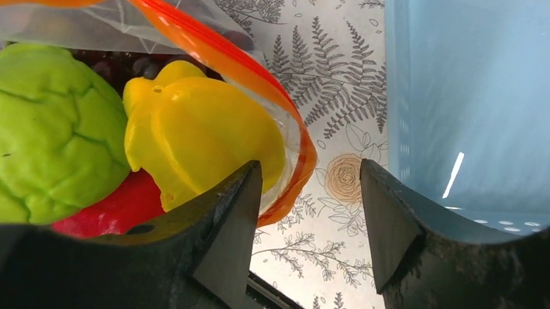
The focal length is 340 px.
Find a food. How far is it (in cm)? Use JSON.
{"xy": [189, 146], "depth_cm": 12.5}
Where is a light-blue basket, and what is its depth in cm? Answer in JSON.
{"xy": [513, 8], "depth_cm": 24.2}
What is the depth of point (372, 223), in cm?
12.0
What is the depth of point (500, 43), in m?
0.243
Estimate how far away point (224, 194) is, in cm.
10.1
